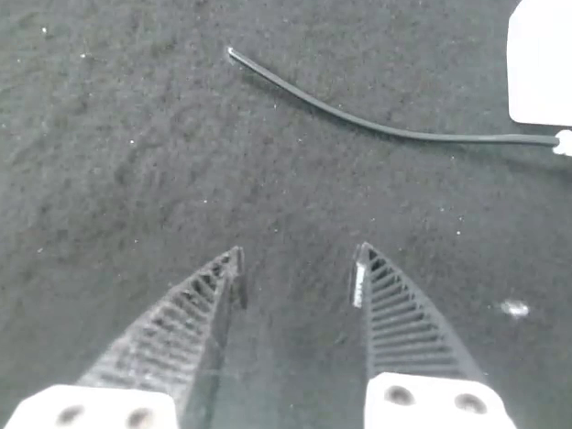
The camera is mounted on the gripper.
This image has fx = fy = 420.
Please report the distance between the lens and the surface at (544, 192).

Approximately 15.6 centimeters.

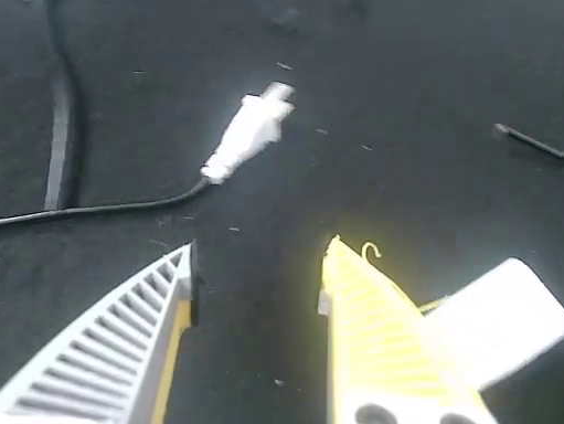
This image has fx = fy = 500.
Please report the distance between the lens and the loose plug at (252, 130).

Approximately 21.9 centimeters.

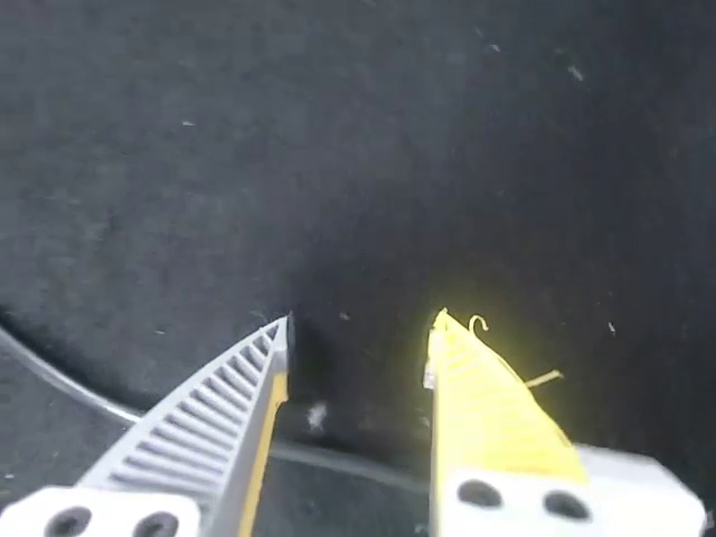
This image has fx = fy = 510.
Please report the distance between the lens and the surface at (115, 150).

Approximately 12.7 centimeters.

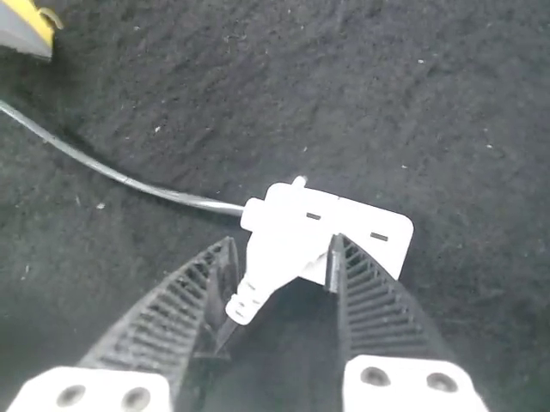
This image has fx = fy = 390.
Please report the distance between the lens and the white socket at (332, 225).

Approximately 12.8 centimeters.

